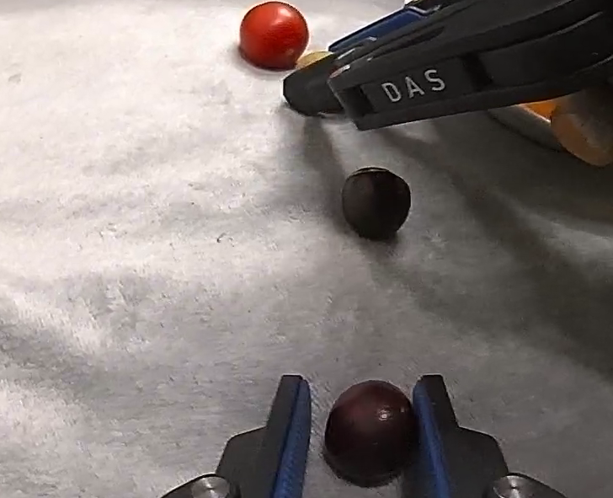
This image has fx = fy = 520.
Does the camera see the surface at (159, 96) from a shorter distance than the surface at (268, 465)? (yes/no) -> no
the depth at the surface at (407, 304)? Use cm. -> 15.4
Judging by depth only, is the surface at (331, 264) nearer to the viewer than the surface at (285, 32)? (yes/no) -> yes
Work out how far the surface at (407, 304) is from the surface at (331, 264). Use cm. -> 2.7
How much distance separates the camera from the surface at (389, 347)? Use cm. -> 14.2
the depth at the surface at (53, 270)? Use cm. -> 13.9
